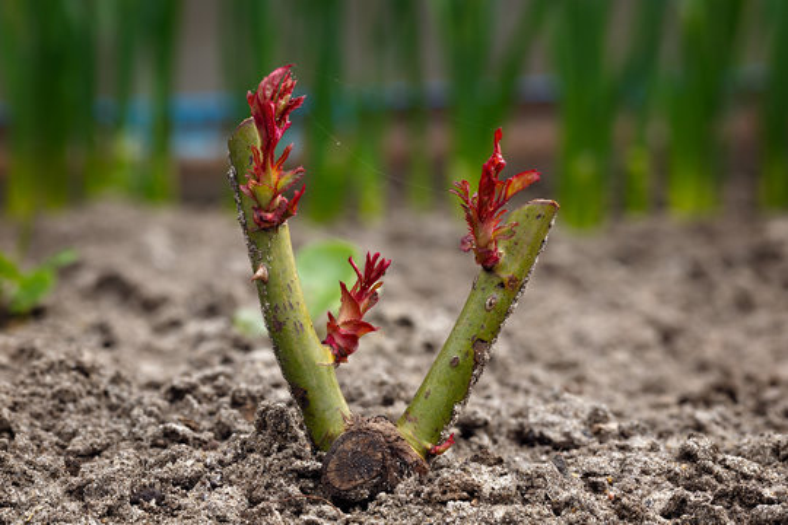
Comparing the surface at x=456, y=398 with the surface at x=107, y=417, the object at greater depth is the surface at x=107, y=417.
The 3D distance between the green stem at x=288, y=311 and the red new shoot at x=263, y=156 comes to 5.3 cm.
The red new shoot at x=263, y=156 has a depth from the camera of 41.6 cm.
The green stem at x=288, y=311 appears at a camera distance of 43.2 cm.
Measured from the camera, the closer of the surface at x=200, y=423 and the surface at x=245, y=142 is the surface at x=245, y=142.
